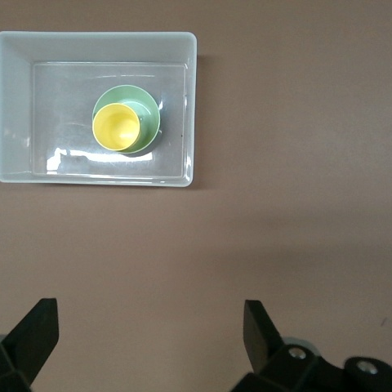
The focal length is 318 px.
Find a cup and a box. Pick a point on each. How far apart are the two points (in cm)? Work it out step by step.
Cup: at (117, 127), depth ≈ 52.6 cm
Box: at (14, 107), depth ≈ 54.8 cm
Difference in the image plane ≈ 18.8 cm
Depth difference = 54.8 - 52.6 = 2.2 cm
Total distance = sqrt(difference in the image plane^2 + depth difference^2) = sqrt(18.8^2 + 2.2^2) = 18.9 cm
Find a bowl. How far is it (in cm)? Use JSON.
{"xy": [151, 110], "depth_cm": 57.7}
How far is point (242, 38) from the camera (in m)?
0.58
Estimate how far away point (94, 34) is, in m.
0.49
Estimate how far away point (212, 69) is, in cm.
58.7
